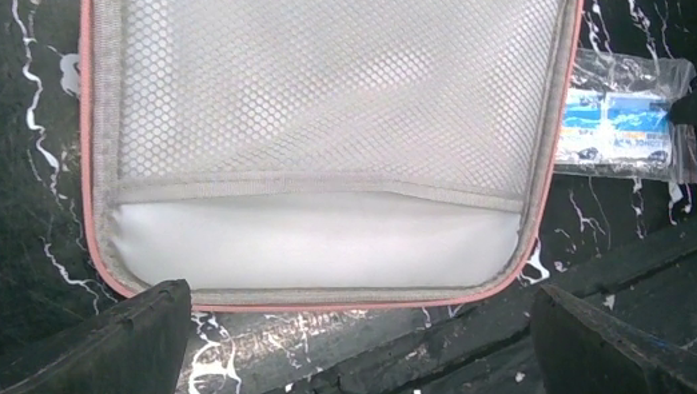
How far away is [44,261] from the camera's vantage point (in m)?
0.28

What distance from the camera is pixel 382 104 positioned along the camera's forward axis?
0.995ft

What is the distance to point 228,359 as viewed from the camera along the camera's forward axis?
0.996 feet

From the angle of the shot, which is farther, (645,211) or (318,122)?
(645,211)

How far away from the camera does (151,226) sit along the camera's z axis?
274 mm

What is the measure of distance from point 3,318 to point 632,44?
45.4 cm

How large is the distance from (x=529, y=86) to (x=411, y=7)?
0.09 metres

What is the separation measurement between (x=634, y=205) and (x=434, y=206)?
197 mm

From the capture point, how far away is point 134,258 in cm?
27.3

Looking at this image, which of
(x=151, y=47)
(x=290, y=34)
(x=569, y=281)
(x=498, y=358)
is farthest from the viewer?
(x=569, y=281)

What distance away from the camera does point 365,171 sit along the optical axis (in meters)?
0.31

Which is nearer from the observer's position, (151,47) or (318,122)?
(151,47)

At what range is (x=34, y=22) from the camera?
0.28 meters

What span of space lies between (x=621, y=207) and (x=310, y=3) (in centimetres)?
28.4

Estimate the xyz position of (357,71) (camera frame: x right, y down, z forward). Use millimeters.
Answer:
(5, -63, 295)

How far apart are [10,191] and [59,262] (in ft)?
0.13

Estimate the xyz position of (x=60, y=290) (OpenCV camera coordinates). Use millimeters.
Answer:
(-137, 45, 276)

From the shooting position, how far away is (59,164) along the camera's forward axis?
0.28m

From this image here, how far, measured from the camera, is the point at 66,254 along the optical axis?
27.9 centimetres

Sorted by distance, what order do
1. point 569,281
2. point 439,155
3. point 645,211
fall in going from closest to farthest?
1. point 439,155
2. point 569,281
3. point 645,211

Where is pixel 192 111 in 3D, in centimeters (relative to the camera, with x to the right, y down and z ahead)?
(-7.1, -3.9, 27.0)

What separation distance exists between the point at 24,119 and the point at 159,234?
0.274 ft

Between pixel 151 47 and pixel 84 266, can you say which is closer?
pixel 151 47
